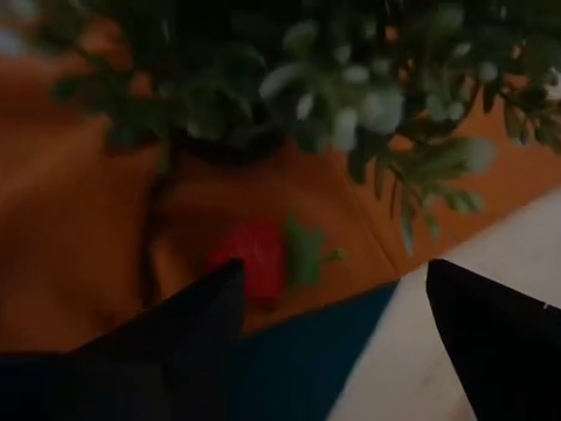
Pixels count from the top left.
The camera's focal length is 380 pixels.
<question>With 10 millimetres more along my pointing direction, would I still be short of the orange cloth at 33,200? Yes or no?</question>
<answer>Yes.</answer>
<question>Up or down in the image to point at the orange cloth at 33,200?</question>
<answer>Up.</answer>
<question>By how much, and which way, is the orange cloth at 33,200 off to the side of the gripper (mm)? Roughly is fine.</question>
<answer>101 millimetres to the left.</answer>
